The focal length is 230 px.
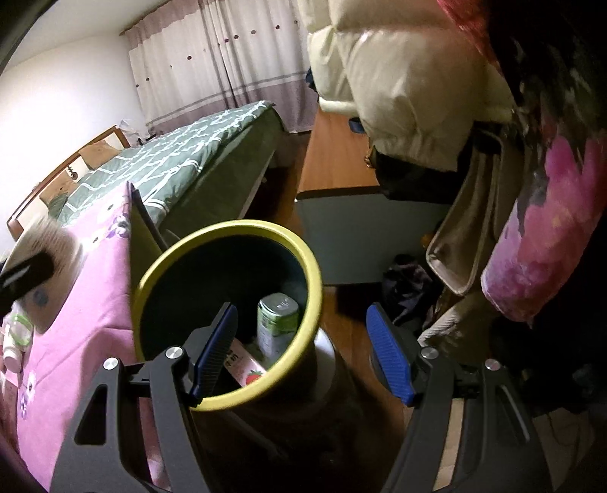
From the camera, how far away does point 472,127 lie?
0.494 ft

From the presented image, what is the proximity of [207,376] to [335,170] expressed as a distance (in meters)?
0.632

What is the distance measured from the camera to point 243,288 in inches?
13.97

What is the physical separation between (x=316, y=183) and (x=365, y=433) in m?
0.798

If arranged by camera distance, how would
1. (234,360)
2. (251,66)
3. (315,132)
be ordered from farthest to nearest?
(251,66) > (315,132) > (234,360)

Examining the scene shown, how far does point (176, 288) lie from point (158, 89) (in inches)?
141.59

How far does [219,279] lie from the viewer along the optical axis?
1.105 ft

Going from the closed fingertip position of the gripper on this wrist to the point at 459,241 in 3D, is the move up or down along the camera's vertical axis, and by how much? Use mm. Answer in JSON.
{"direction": "up", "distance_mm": 44}

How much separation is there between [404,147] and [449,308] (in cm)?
39.6

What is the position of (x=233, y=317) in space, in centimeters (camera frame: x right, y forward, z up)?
(-3.3, 10.8, -3.4)

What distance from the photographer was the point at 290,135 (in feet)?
8.679

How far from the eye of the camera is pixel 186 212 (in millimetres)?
812

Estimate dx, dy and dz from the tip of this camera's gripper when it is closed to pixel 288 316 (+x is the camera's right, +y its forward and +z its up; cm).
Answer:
(-1.9, 19.0, -5.9)

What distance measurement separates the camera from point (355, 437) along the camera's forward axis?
0.561m

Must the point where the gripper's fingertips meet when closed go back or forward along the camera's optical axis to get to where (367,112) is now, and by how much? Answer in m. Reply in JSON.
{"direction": "forward", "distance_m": 0.044}

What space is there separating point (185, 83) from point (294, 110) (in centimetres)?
159.2

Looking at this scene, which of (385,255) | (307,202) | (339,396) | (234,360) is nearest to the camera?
(234,360)

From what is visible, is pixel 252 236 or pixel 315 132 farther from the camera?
pixel 315 132

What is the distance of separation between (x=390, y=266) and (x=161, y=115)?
142.95 inches

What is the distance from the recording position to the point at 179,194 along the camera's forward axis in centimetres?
78.5

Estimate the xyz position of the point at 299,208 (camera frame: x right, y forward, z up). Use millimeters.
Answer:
(-3, 603, 105)

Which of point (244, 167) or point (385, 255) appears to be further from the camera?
point (244, 167)

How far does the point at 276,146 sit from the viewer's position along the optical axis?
182.2cm

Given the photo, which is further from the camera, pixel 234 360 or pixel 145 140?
pixel 145 140

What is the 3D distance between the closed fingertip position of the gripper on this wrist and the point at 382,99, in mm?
169

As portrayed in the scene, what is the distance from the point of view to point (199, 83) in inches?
90.23

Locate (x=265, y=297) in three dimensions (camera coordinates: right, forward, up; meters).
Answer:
(-0.054, 0.343, -0.074)
